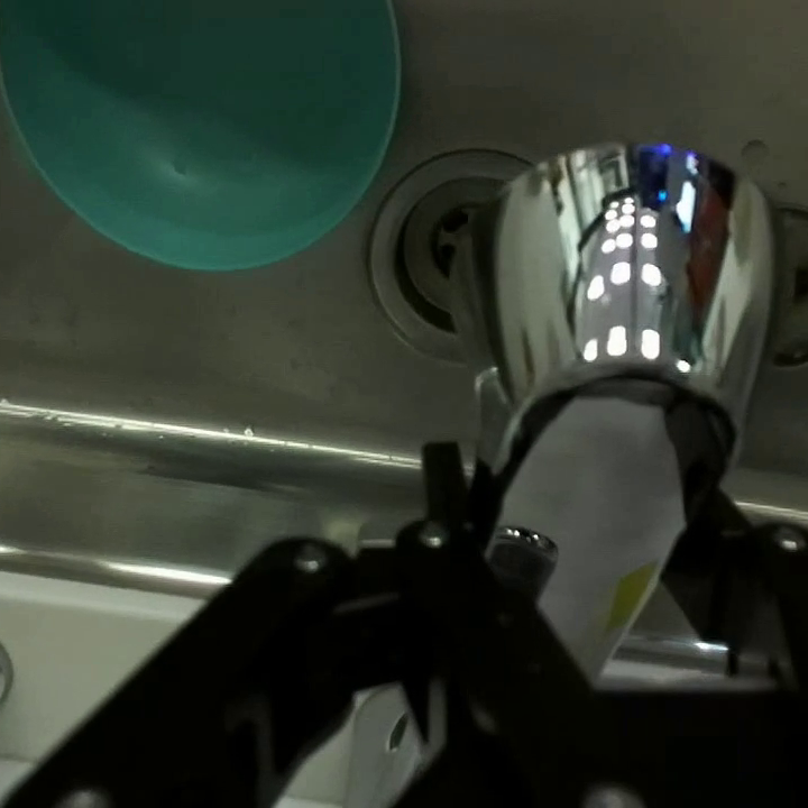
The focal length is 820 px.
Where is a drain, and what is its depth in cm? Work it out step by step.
Position in the image: (453, 183)
Edges: (401, 336), (467, 150)
Size in the image = √((467 - 401)² + (336 - 150)²) = 197 px
Actual size ≈ 10.5 cm
Depth = focal length · actual size / size in the image = 820 · 10.5 / 197 = 43.7 cm
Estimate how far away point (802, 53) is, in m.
0.40
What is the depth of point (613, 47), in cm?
40.1
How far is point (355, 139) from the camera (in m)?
0.38
